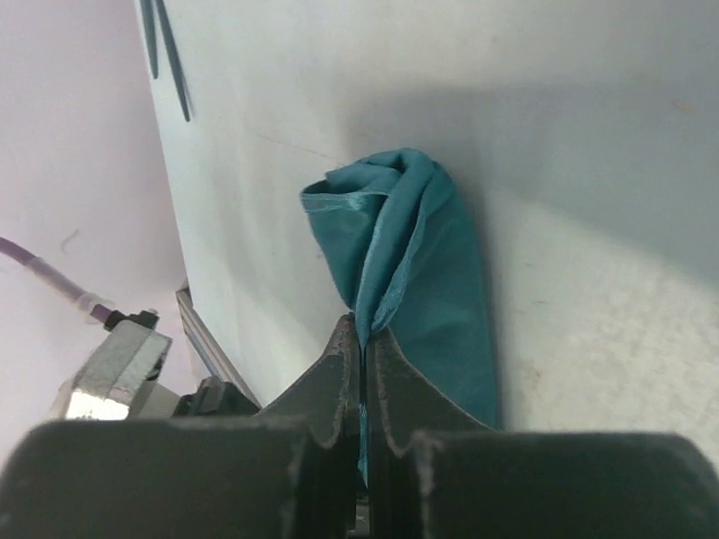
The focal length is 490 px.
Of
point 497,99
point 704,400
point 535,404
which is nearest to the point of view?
point 704,400

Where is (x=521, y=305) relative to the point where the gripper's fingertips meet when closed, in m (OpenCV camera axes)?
(0.056, -0.004, 0.020)

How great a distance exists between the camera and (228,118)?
353 millimetres

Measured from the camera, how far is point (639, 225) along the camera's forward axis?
0.127m

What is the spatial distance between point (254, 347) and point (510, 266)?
0.345 m

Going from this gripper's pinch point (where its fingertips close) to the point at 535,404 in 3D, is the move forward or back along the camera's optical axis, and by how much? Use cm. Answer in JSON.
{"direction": "forward", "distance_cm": 2.9}

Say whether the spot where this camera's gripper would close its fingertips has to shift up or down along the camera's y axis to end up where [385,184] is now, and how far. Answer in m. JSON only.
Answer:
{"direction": "up", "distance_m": 0.045}

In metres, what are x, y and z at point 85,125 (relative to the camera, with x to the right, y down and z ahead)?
(-0.314, -0.166, 0.559)

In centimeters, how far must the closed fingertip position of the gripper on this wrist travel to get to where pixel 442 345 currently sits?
2.9

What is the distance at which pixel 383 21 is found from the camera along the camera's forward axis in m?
0.187

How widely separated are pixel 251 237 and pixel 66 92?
1.068 ft

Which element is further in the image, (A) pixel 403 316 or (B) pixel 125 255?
(B) pixel 125 255

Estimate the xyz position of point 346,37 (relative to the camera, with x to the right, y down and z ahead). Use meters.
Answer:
(-0.006, -0.101, 0.210)

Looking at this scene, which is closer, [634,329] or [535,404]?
[634,329]

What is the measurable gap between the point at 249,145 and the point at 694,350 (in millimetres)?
285

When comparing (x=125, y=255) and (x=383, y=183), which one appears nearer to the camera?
(x=383, y=183)

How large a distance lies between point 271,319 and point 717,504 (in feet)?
1.265

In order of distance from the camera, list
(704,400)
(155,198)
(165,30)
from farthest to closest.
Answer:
1. (155,198)
2. (165,30)
3. (704,400)

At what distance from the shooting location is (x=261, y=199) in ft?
1.134

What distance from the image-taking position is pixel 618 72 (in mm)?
120

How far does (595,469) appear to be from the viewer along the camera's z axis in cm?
3.1

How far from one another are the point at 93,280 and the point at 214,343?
189 millimetres

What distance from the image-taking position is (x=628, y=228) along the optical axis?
130mm

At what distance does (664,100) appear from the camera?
113 mm

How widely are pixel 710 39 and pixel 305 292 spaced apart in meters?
0.259

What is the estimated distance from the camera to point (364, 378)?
9.9cm

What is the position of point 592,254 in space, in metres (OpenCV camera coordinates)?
(0.069, -0.004, 0.141)
